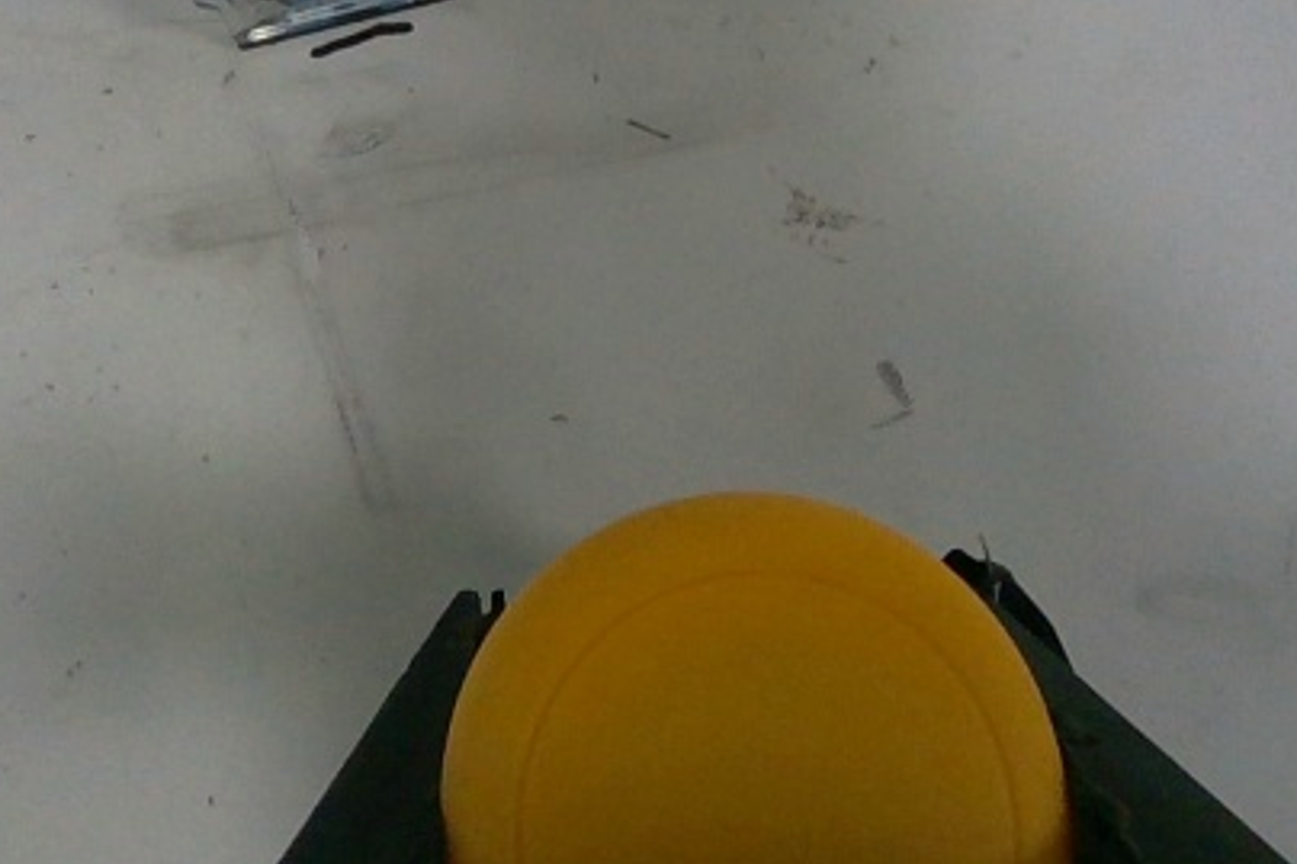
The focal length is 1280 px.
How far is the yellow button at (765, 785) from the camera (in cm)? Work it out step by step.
Real size ≈ 3.6 cm
Edge pixels: (444, 785), (1061, 785)
Size in the image = 1061 − 444 = 617 px
Distance from the camera = focal length × real size / size in the image = 1280 × 3.6 / 617 = 7.5 cm
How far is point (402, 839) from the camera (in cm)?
7.2
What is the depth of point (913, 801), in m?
0.07
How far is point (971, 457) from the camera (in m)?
0.16
